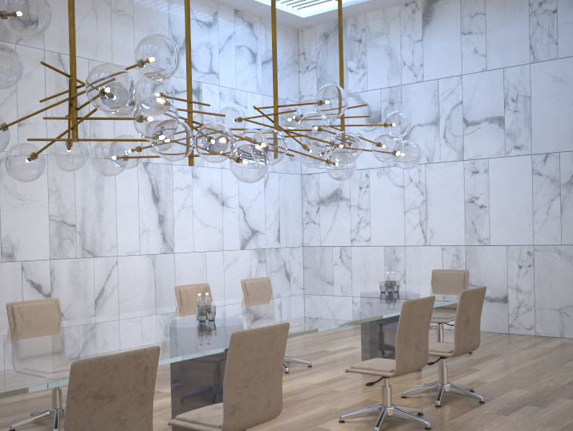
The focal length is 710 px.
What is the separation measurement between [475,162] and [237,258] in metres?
3.84

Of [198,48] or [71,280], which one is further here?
[198,48]

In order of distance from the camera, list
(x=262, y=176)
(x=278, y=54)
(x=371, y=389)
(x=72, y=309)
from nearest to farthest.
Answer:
(x=262, y=176), (x=371, y=389), (x=72, y=309), (x=278, y=54)

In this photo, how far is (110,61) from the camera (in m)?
9.27

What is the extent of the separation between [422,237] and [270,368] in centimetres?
723

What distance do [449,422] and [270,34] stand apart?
7969mm

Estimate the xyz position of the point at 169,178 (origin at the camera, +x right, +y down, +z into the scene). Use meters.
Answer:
(-1.64, -0.52, 10.01)

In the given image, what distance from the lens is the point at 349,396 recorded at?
6.46 meters

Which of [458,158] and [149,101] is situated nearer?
[149,101]

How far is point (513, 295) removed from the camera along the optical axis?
396 inches

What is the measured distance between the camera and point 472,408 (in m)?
5.97

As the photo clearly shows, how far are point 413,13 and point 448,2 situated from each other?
1.88 ft

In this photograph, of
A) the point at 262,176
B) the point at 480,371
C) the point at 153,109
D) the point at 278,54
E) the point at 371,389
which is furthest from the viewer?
the point at 278,54

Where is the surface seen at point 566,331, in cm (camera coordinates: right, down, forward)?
(377, 156, 960)

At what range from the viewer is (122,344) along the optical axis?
4443 mm

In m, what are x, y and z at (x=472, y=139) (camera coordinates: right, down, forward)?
(2.70, -1.10, 10.45)

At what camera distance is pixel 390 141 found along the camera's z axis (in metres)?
6.56

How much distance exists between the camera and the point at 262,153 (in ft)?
16.5

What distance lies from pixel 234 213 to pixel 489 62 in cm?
434

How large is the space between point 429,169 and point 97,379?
846cm

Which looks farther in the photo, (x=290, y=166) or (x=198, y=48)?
(x=290, y=166)

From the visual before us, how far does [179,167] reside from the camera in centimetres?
1016

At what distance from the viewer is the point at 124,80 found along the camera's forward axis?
4.09 meters
